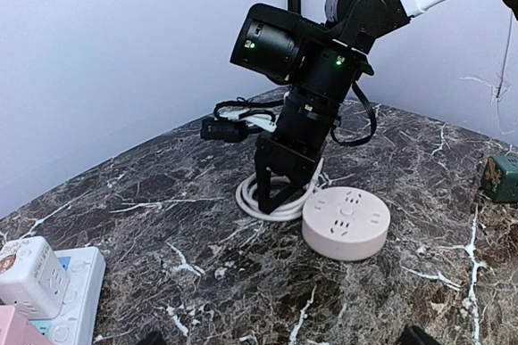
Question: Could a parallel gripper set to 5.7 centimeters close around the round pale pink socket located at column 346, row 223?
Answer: No.

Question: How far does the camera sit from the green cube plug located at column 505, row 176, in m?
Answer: 0.354 meters.

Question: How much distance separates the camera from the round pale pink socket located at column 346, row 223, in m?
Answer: 0.314 meters.

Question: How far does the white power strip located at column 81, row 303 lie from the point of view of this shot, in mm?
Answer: 231 millimeters.

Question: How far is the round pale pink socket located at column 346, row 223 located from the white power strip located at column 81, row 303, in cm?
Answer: 27.7 centimeters.

